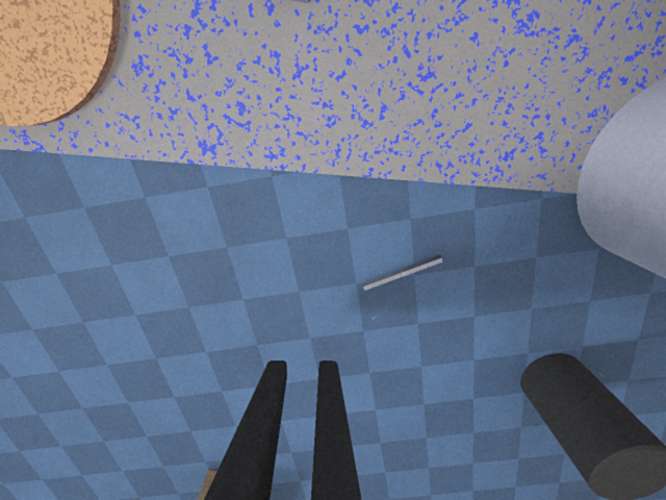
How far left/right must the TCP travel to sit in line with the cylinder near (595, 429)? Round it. It comes to 5 in right.
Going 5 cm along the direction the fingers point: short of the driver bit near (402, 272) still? No
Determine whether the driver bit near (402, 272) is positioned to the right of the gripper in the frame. Yes
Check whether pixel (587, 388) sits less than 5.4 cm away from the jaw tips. No
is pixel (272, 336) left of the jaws Yes
